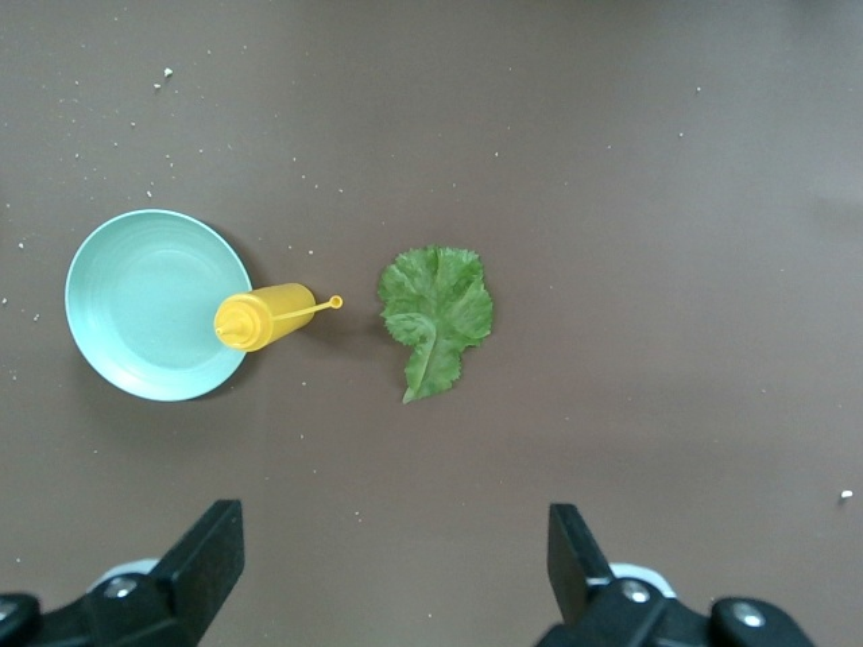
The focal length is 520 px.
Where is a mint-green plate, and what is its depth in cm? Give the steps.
Pixel: (151, 276)
Edge pixels: (148, 397), (164, 211)
Size in pixels = √((164 − 148)² + (397 − 211)²) = 187 px
Real size ≈ 19.7 cm
Depth = focal length × real size / size in pixels = 520 × 19.7 / 187 = 54.8 cm
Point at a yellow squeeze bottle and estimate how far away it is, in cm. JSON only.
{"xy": [256, 317], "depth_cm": 40.5}
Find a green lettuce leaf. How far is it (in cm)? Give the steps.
Pixel: (433, 293)
Edge pixels: (422, 250), (455, 380)
Size in pixels = √((455 − 422)² + (380 − 250)²) = 134 px
Real size ≈ 14.2 cm
Depth = focal length × real size / size in pixels = 520 × 14.2 / 134 = 55.1 cm
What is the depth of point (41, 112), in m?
0.532
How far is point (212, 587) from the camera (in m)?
0.129
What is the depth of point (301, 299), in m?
0.497
